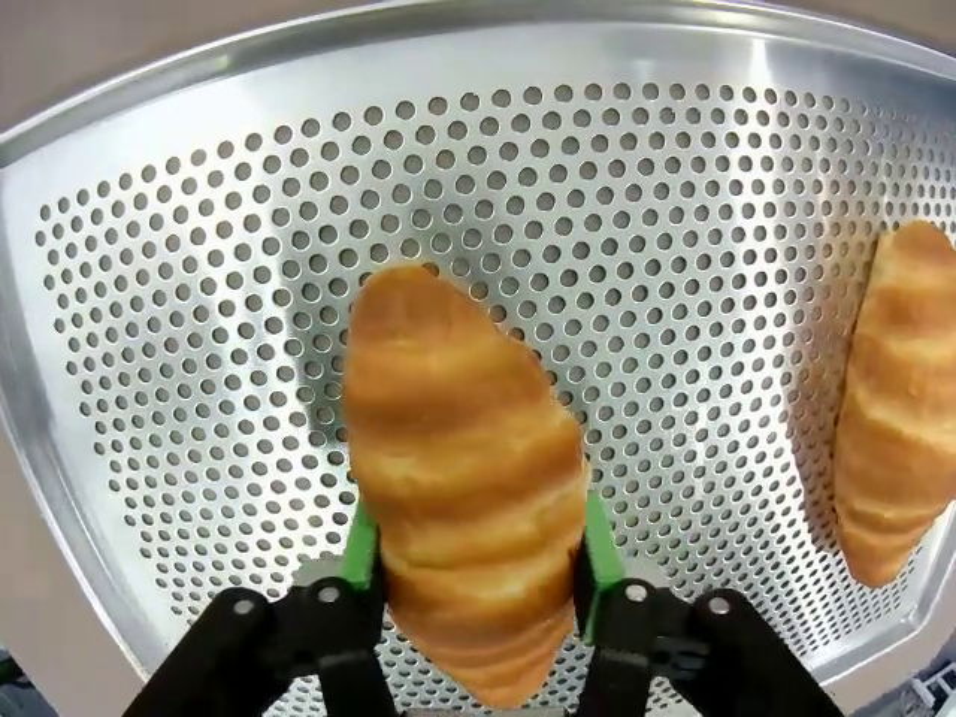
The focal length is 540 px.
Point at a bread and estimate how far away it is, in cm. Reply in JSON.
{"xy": [469, 469], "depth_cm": 11.3}
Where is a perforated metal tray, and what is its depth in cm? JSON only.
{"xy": [662, 187], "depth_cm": 13.7}
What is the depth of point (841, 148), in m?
0.136
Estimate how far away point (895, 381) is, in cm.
13.3
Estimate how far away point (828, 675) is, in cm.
22.0
